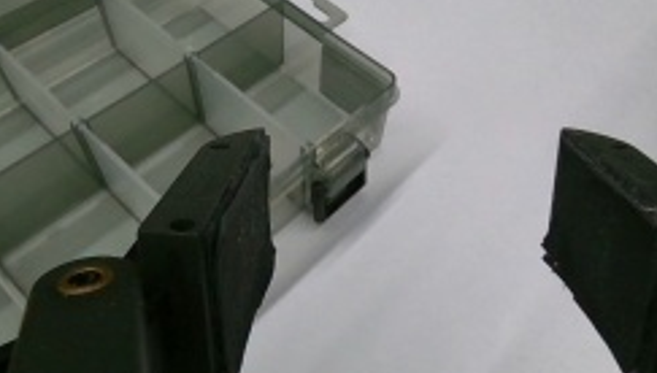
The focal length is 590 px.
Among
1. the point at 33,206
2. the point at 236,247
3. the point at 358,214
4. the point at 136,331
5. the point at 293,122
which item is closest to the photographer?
the point at 136,331

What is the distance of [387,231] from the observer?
0.771 feet

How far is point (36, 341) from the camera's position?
6.5cm

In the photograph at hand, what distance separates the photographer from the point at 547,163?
0.843ft

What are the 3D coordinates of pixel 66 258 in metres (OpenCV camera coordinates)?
(-0.095, 0.026, 0.223)

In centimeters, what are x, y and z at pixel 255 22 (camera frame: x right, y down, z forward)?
(-2.9, -6.7, 24.1)

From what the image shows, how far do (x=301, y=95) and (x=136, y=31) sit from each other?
74 mm

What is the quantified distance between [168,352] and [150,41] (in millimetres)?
193

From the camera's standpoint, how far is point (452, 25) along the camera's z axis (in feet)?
0.996

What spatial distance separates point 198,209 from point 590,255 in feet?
0.198

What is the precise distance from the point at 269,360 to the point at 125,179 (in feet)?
0.259

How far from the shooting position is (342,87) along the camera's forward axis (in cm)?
25.2

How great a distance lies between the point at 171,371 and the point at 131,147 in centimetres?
16.7

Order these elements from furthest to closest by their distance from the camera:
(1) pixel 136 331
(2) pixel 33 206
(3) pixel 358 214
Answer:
(3) pixel 358 214 → (2) pixel 33 206 → (1) pixel 136 331

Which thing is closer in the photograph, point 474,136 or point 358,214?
point 358,214

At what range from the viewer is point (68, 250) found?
22.4 centimetres

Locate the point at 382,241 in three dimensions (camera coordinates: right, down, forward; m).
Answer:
(0.022, 0.022, 0.233)

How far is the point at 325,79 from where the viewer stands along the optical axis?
0.258 m

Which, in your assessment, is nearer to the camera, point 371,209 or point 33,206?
point 33,206

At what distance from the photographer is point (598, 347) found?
0.694ft

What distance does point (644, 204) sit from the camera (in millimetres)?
76

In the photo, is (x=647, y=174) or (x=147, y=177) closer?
(x=647, y=174)

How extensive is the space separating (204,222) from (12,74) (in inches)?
7.76
